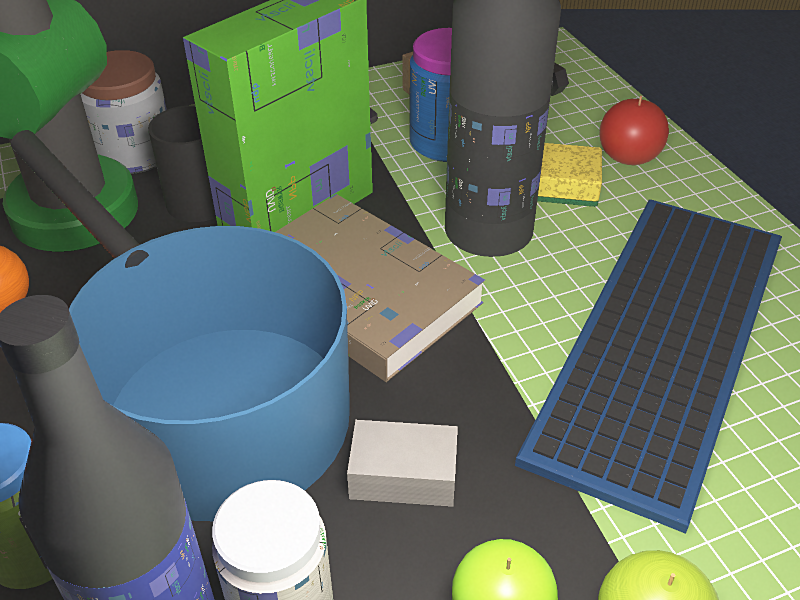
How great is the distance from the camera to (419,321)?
757 millimetres

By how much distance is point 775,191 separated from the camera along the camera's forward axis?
97.18 inches

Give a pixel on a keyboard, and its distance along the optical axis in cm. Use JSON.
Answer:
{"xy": [655, 365], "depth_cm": 73.5}

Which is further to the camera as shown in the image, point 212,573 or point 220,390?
point 220,390

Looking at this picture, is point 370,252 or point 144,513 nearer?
point 144,513

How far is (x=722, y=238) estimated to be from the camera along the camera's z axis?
2.796 ft

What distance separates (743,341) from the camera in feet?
2.49

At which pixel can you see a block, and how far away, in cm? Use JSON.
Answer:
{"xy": [403, 463], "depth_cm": 64.7}

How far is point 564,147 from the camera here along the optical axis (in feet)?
3.09

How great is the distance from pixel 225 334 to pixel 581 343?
1.002 feet

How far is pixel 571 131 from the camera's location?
101.9cm

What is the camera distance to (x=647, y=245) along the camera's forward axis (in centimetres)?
84.5

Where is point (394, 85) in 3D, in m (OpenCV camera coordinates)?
(-0.007, -0.261, 1.094)

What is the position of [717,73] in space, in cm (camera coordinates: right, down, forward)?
(103.5, -73.9, 293.4)

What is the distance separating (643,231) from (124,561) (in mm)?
591

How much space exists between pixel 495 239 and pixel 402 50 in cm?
59.0

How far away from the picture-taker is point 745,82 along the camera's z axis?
9.487 feet

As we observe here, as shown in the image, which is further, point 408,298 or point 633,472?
point 408,298

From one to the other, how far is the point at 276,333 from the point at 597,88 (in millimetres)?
542
